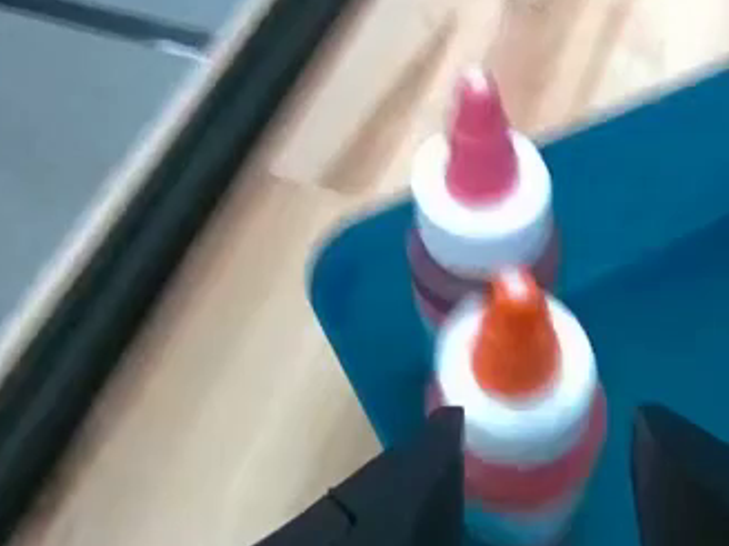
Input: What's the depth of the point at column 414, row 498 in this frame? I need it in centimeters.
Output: 7.4 centimeters
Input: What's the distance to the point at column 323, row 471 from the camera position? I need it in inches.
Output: 8.5 inches
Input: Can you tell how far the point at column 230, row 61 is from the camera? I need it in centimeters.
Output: 29.4 centimeters
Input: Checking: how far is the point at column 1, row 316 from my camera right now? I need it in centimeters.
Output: 128.0 centimeters
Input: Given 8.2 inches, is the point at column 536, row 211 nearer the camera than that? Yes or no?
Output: yes
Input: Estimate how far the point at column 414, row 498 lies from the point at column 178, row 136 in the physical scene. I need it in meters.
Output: 0.225 meters
